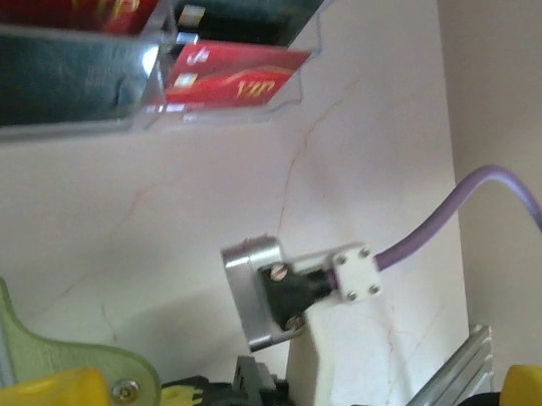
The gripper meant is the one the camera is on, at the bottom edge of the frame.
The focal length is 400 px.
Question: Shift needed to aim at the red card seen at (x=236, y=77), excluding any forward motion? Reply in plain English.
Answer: Aligning the claw with the red card seen at (x=236, y=77) in the gripper's frame takes 1.4 inches left and 2.3 inches up.

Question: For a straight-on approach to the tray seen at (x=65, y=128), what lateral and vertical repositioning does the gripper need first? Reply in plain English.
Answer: The gripper is lined up with the tray seen at (x=65, y=128) once it moves 4.3 inches left and 1.6 inches up.

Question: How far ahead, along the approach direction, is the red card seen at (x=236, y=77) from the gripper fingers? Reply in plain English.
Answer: To be level with the red card seen at (x=236, y=77), the gripper must still advance 6.5 inches.

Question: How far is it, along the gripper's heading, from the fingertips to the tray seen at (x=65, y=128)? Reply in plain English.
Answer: The approach-axis offset between the TCP and the tray seen at (x=65, y=128) is 4.5 inches.

